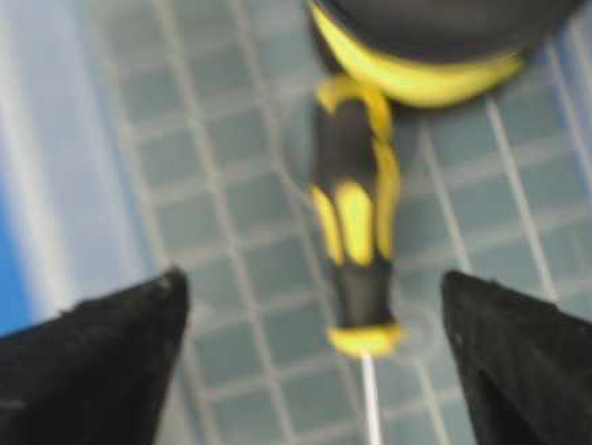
If I'm looking through this camera, how far away is the surface at (258, 350)? No need to be exact. Don't use digits.
Answer:
thirty-two centimetres
Compute the depth of the yellow-and-black screwdriver at (356, 230) in camera coordinates. No need to be exact. Don't use digits.
Answer:
twenty-nine centimetres
Give an estimate of the distance between the surface at (258, 350) and the yellow-and-black screwdriver at (356, 230). No need to be exact. Don't use digits.
Answer:
six centimetres
